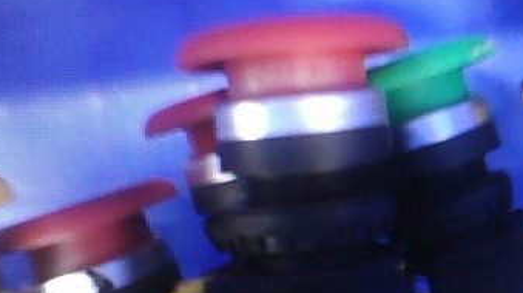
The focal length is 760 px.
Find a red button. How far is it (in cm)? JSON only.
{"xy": [287, 53], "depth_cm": 11.6}
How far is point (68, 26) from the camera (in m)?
0.17
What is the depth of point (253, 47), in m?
0.12
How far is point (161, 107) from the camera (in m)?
0.17
